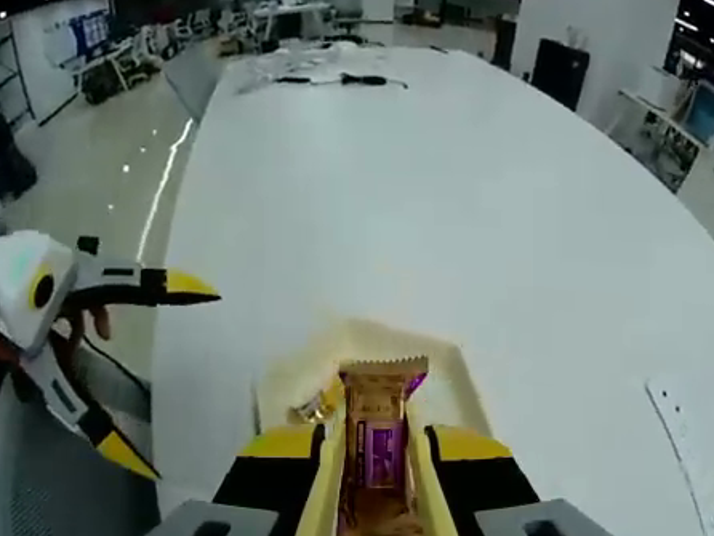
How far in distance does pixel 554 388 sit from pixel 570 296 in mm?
146

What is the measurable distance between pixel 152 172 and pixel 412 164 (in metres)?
2.671

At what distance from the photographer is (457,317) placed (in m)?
0.380

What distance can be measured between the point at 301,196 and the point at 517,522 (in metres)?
0.529

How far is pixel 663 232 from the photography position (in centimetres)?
49.9

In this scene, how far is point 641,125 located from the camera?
6.130 feet

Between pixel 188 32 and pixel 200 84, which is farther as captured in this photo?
pixel 188 32

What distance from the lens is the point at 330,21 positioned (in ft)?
14.218

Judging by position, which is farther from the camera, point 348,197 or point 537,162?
point 537,162

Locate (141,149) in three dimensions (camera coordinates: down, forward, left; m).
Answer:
(-1.178, 2.715, 2.147)

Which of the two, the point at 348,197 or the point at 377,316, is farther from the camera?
the point at 348,197

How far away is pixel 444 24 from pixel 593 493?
659.8cm

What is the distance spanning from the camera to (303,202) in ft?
1.715

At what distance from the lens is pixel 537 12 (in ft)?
6.353

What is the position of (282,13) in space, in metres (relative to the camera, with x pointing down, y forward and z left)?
(-3.862, 3.980, 1.193)

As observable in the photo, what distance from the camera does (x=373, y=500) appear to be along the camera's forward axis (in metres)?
0.106

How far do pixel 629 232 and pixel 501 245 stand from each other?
316 mm

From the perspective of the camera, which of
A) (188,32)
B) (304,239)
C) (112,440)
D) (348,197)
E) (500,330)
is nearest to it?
(112,440)

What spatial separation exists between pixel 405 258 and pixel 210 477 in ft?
1.151

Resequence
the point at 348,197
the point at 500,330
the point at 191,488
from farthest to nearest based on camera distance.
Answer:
1. the point at 348,197
2. the point at 500,330
3. the point at 191,488

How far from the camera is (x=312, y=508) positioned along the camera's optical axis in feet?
0.204

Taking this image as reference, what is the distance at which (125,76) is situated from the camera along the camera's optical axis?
380.9 centimetres

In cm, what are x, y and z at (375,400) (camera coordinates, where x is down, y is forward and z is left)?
(5.3, 12.8, -0.7)
